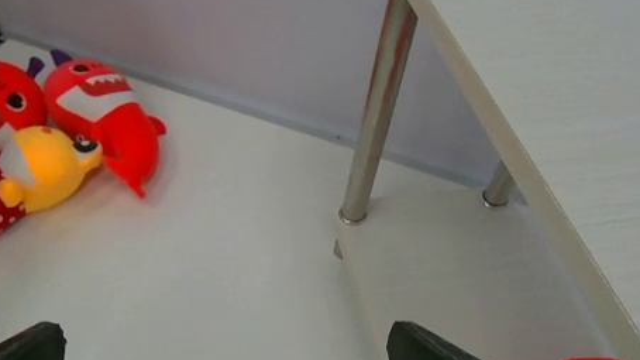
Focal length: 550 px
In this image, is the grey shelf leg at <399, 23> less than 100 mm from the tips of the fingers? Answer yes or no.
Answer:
No
